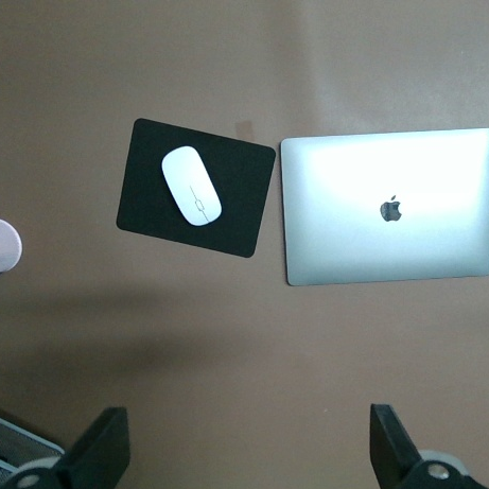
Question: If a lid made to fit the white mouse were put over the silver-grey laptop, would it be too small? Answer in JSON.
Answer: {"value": "yes"}

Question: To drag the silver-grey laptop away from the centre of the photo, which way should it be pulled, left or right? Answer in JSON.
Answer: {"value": "right"}

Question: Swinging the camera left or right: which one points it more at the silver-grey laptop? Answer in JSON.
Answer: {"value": "right"}

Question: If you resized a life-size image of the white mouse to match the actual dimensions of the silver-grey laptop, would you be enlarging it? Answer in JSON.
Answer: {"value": "yes"}

